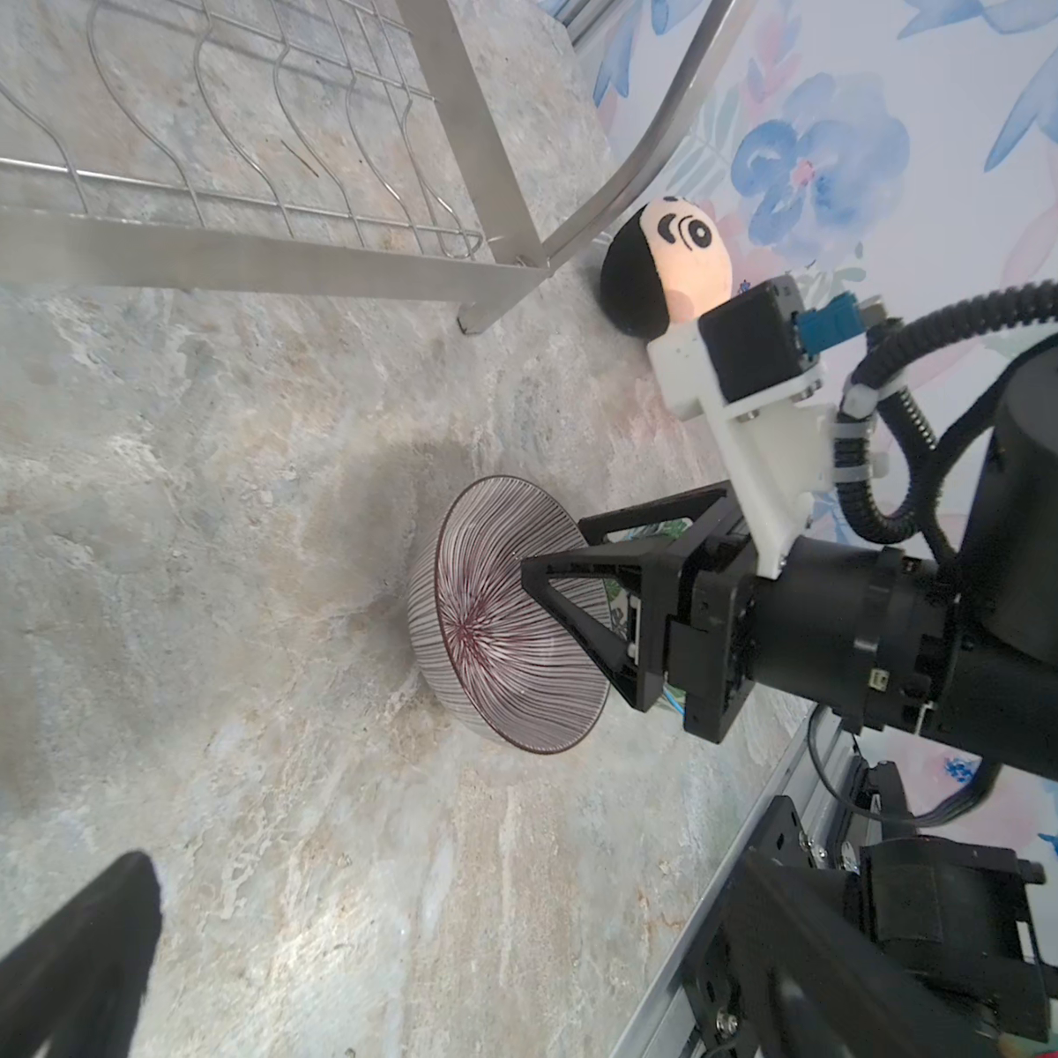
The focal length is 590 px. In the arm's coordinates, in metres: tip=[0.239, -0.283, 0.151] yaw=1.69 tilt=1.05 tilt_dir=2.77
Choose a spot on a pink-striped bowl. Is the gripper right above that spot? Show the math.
Pink-striped bowl: pixel (507, 670)
Where the gripper would land: (168, 853)
Offset right in the picture ≈ 0.143 m
Offset up in the picture ≈ 0.073 m
Picture right, in the arm's axes = (cos(yaw), sin(yaw)) = (cos(1.69), sin(1.69)) = (-0.119, 0.993)
Picture up, in the arm's axes = (-sin(yaw), cos(yaw)) = (-0.993, -0.119)
Move = offset right * picture right + offset up * picture up = 0.143 * (-0.119, 0.993) + 0.073 * (-0.993, -0.119) = (-0.090, 0.133) m
Goal = tip + move = (0.239, -0.283) + (-0.090, 0.133) = (0.149, -0.150) m
Length of the move = sqrt((-0.090)^2 + 0.133^2) = 0.161 m
Lined up (within 0.02 m)? 0.161 >= 0.02, so no
